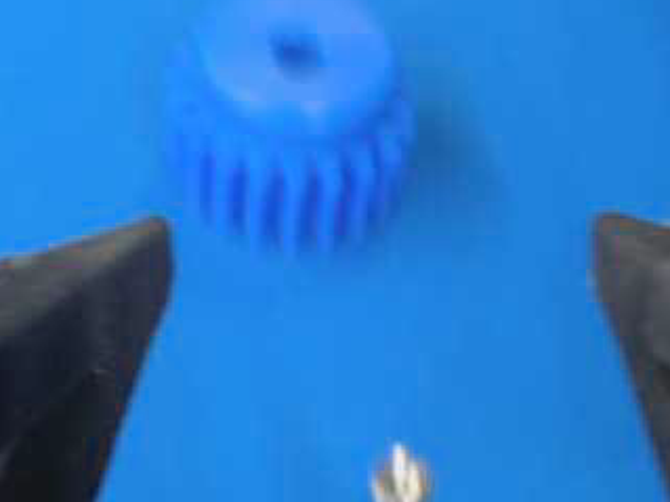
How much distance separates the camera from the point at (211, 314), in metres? 0.342 metres.
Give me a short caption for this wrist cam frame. Blue gear between open gripper jaws
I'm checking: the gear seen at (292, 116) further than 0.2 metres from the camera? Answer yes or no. Yes.
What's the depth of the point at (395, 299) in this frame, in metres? 0.350 metres.
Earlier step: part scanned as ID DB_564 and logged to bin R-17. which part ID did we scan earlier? The scanned part ID was DB_564.
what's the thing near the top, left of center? a blue gear
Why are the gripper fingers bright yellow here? They aren't yellow, the fingers look black or dark grey.
